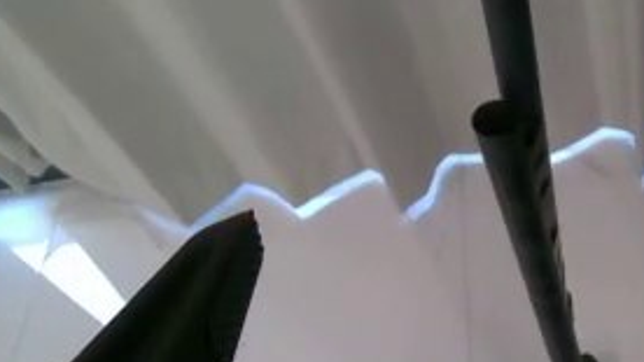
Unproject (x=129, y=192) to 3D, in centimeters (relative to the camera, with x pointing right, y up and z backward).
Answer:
(-32.8, -2.7, -144.6)

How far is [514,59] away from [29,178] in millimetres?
1434

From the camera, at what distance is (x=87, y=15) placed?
1154 mm

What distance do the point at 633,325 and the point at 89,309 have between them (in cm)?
93.6

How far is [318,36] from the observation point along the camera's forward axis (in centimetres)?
109.3

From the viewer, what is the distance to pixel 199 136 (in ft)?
4.403

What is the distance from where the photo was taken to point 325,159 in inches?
52.64

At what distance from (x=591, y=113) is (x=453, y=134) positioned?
236mm

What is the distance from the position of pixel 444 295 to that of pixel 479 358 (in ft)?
0.418

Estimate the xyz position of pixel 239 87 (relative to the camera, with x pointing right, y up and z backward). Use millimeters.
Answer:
(-114, 136, -1208)

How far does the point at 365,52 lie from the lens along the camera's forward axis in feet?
3.727

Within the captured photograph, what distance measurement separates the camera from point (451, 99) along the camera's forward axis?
4.044 ft

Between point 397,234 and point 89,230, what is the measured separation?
0.608 m

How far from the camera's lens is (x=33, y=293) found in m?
1.494

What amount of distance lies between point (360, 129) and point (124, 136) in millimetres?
379

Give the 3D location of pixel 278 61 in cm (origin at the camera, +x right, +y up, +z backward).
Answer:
(-5.4, 17.2, -117.3)

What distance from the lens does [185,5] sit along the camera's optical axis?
110.0 cm

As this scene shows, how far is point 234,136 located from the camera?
51.57 inches
